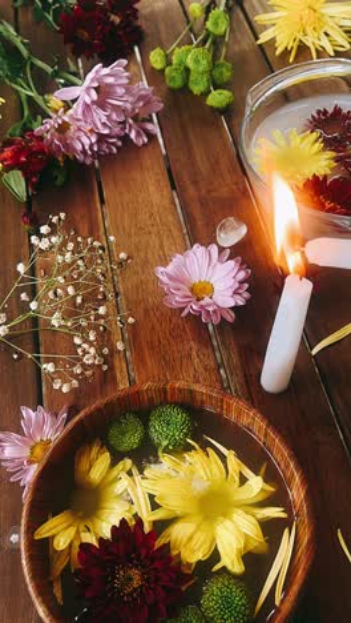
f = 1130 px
the white pillar candle near (286,334) width (metres) ... 0.017
the pink chrysanthemum near (205,284) width (metres) ... 0.061
the yellow chrysanthemum near (209,506) width (metres) ... 0.077
the pink chrysanthemum near (205,284) distance from the yellow chrysanthemum near (209,506) (metres) ... 0.183
the yellow petal near (273,570) length (metres) ... 0.048
the white pillar candle near (286,334)/the pink chrysanthemum near (205,284) closer to camera ... white pillar candle
direct distance the yellow petal near (273,570)–the white pillar candle near (286,334) (metres) ... 0.136
